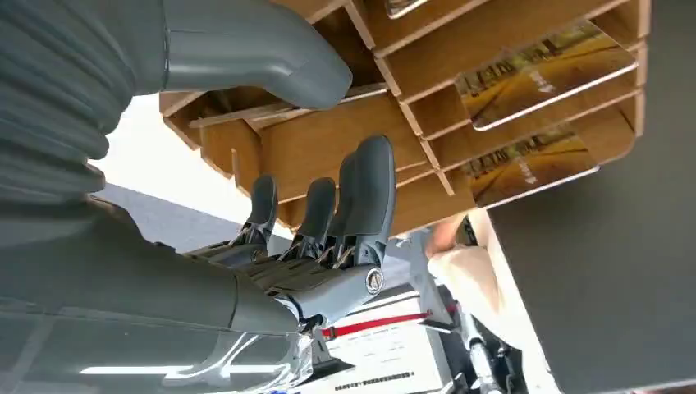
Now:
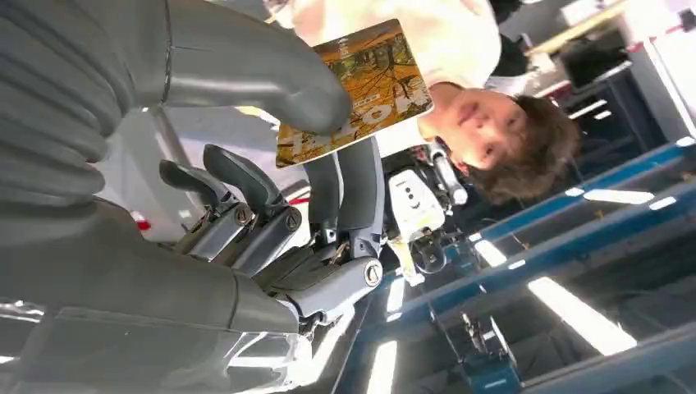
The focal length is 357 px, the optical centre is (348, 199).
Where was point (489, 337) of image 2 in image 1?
out of view
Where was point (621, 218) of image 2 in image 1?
out of view
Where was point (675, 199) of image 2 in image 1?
out of view
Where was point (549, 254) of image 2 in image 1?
out of view
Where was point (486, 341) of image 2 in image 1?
out of view
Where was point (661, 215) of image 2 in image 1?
out of view
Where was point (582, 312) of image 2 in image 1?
out of view
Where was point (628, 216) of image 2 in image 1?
out of view
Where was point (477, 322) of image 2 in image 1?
out of view
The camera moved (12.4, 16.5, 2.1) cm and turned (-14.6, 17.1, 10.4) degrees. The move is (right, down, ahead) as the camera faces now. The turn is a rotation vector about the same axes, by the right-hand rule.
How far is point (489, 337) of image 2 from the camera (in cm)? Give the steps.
Match in image 1: out of view, so can't triangulate
Estimated depth ≈ 194.1 cm
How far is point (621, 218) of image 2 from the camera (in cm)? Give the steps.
Match in image 1: out of view, so can't triangulate
Estimated depth ≈ 360.7 cm
